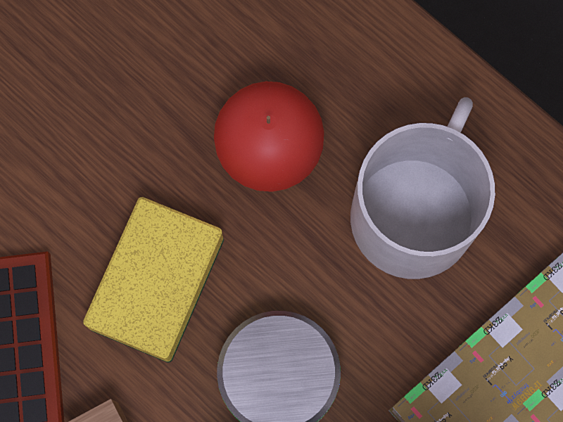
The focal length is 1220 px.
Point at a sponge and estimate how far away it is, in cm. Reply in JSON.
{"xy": [154, 279], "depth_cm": 85.2}
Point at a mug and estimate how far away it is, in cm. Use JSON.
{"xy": [422, 197], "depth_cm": 89.5}
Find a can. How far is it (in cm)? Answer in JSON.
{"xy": [279, 369], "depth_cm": 83.6}
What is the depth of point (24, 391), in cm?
85.1
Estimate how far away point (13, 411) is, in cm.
84.8
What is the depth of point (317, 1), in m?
0.93
